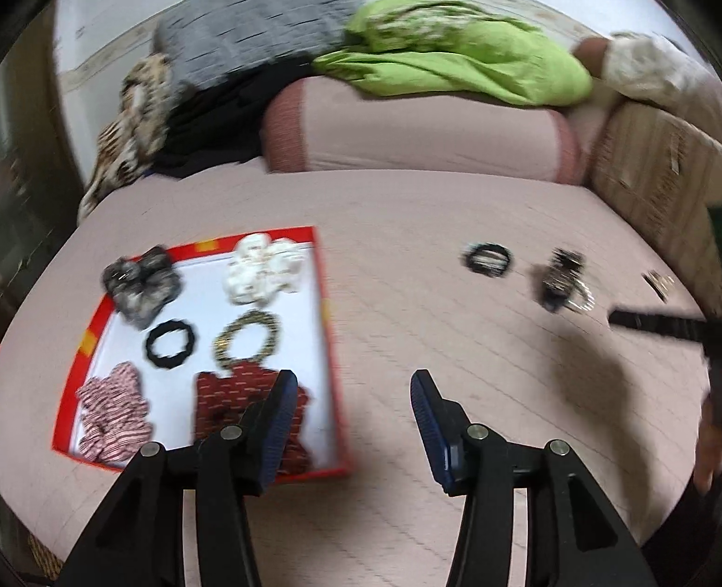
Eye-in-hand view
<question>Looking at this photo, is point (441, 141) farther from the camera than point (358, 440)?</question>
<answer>yep</answer>
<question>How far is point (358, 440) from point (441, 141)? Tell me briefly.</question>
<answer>Roughly 58.8 cm in a straight line.</answer>
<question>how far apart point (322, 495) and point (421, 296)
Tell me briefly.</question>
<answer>My estimate is 20.2 cm.</answer>
